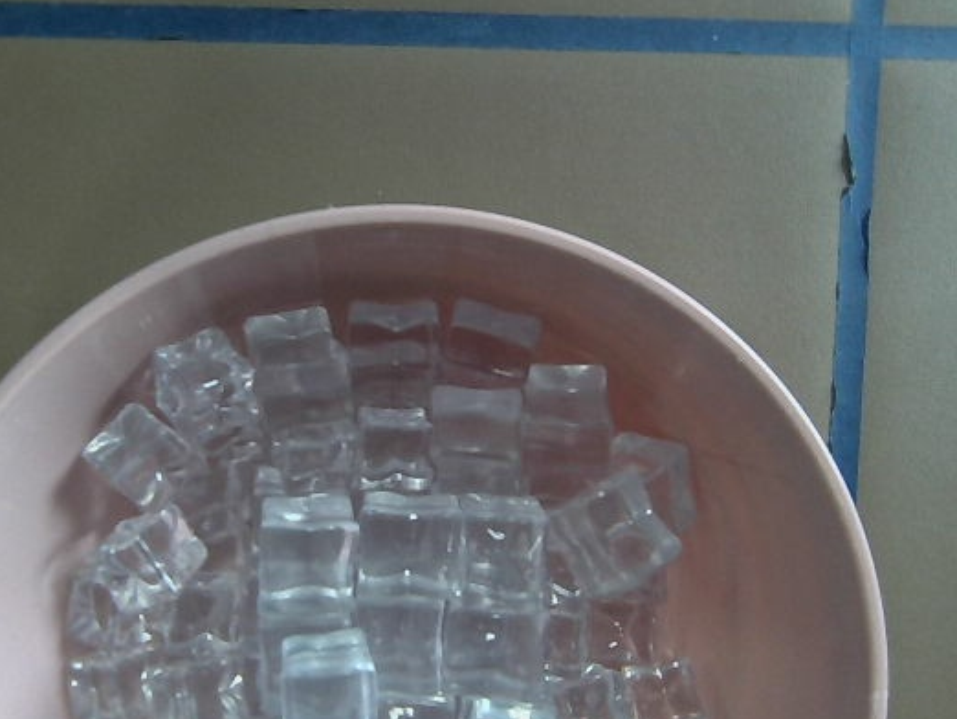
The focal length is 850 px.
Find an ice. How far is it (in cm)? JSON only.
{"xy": [329, 672], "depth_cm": 20.8}
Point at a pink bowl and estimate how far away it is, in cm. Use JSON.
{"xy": [776, 620], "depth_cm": 20.3}
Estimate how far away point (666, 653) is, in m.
0.229
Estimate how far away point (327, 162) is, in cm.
25.5
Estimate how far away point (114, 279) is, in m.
0.254
